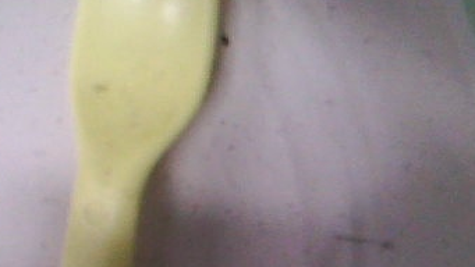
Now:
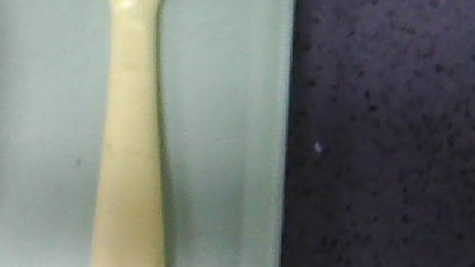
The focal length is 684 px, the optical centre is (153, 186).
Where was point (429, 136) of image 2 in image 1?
out of view
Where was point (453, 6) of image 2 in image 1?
out of view
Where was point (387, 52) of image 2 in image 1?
out of view
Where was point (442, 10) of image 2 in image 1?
out of view
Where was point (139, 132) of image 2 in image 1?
out of view
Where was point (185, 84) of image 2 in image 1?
out of view
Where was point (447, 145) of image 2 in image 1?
out of view
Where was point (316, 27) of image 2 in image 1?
out of view
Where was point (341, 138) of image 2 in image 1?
out of view
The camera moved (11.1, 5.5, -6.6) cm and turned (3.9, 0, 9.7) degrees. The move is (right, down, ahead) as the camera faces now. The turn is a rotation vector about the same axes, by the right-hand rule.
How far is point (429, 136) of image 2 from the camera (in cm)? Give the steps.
Same point in image 1: out of view, so can't triangulate
Depth ≈ 19.5 cm
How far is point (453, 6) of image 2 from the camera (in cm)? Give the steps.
Same point in image 1: out of view, so can't triangulate
Depth ≈ 19.2 cm
